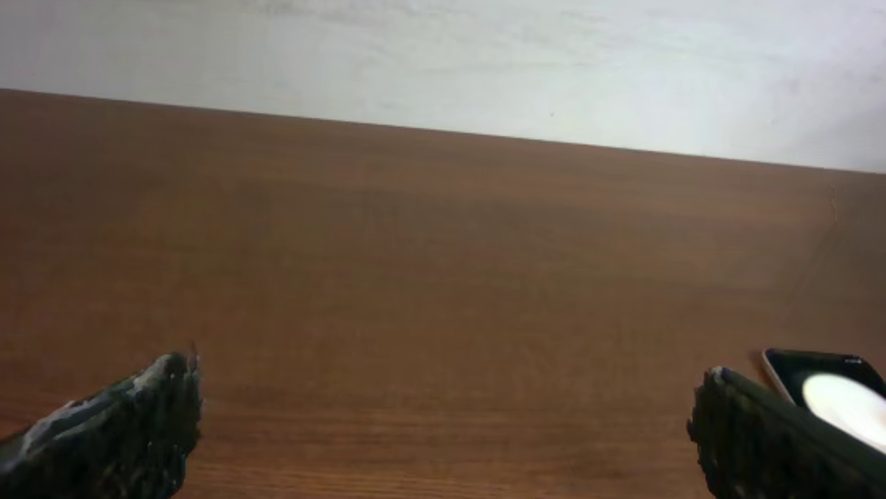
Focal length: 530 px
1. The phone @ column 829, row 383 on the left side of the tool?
No.
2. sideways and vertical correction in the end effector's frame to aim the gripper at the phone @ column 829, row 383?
23.8 centimeters right; 17.8 centimeters down.
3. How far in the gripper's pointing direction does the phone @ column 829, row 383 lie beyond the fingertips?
18.1 centimeters.
